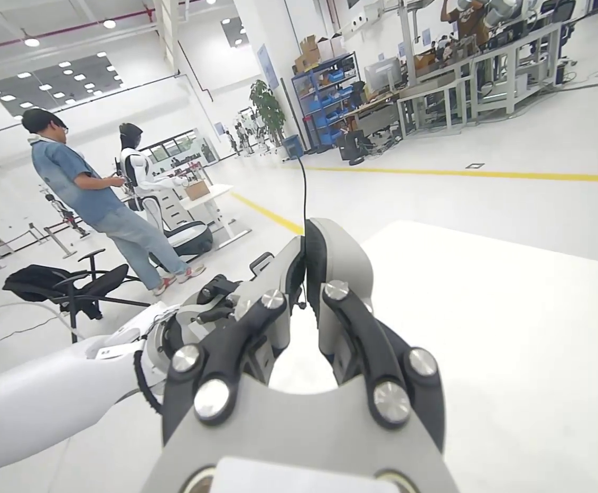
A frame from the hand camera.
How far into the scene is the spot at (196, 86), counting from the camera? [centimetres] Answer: I'd estimate 583.7 cm.
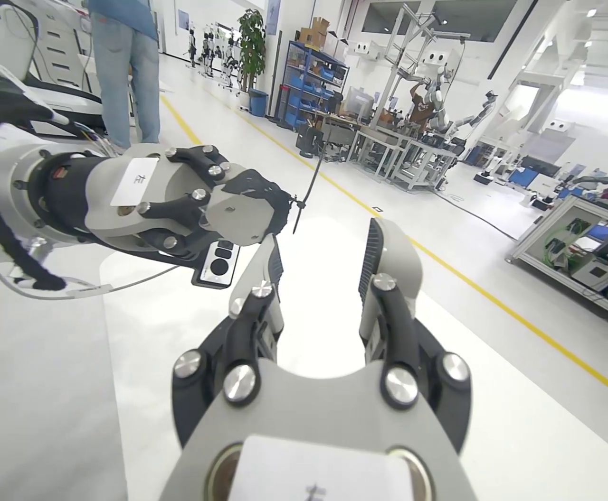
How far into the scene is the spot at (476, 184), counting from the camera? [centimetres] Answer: I'd estimate 535.6 cm.
